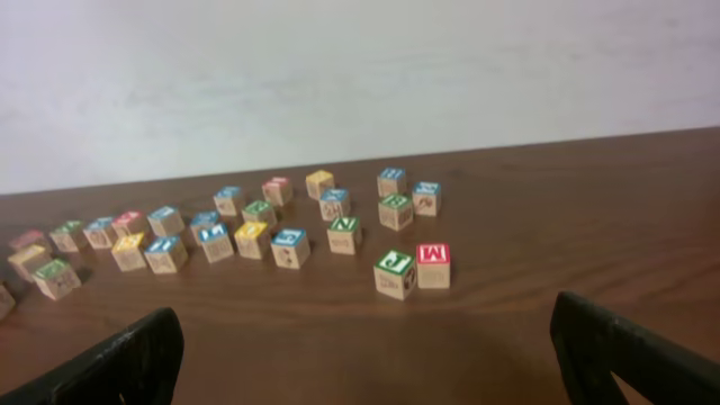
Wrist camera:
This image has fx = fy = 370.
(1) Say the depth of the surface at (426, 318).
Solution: 31.3cm
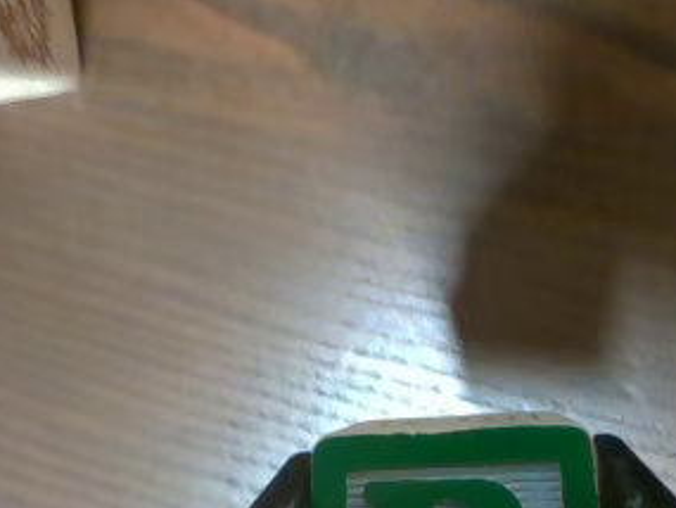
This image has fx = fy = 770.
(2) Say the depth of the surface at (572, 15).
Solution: 12.4cm
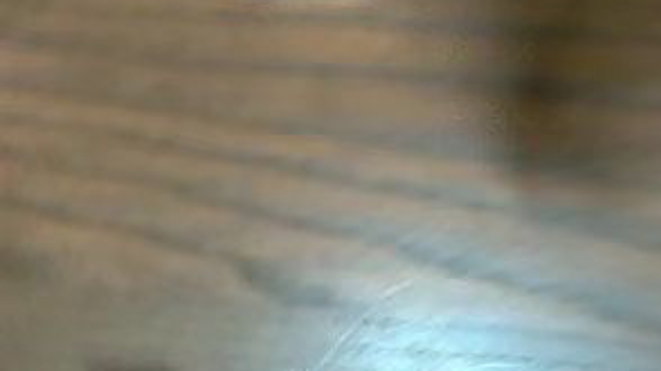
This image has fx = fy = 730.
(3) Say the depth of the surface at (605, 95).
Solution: 16.6cm
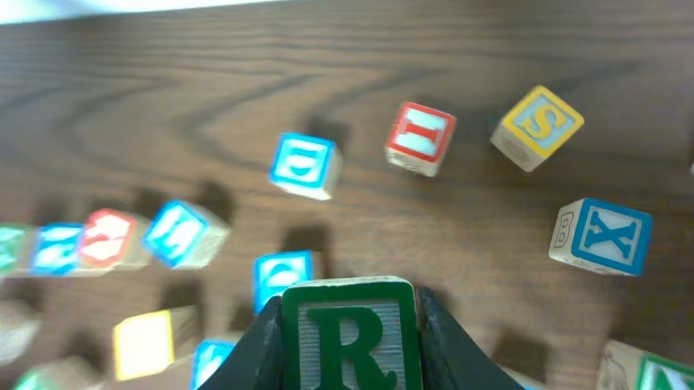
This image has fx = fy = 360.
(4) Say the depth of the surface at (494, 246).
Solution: 21.1cm
